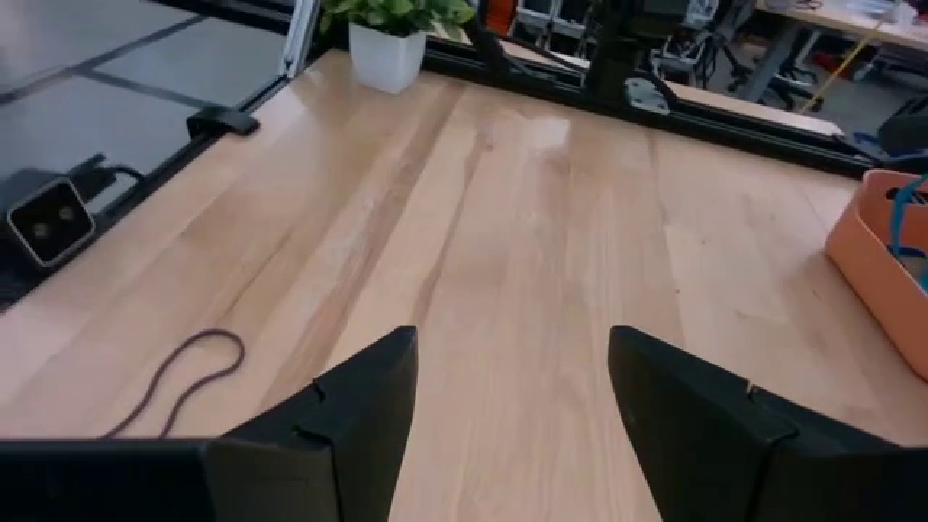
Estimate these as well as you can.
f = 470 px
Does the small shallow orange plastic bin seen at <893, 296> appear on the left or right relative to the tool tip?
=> right
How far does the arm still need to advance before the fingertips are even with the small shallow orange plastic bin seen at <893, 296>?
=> It's 242 mm.
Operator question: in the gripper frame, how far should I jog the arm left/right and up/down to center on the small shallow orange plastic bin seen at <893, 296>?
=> You'd move 327 mm right and 98 mm down.
